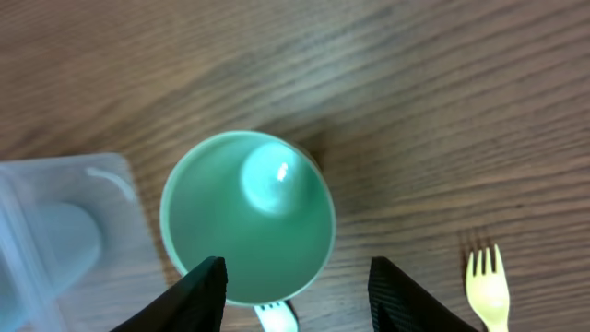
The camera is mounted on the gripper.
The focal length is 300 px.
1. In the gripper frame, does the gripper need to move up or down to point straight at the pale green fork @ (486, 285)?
Move down.
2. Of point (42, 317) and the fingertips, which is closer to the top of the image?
The fingertips are closer to the top edge than point (42, 317).
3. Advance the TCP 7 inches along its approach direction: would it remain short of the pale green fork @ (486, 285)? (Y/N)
N
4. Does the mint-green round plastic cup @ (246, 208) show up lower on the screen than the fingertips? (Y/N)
N.
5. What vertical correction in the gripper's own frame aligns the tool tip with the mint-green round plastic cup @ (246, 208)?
Move 1.3 inches down.
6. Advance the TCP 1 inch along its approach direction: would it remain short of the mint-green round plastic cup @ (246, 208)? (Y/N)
Y
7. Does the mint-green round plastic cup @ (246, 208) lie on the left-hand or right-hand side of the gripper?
Looks like left.
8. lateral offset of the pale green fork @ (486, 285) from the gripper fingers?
I'd say 5.0 inches right.
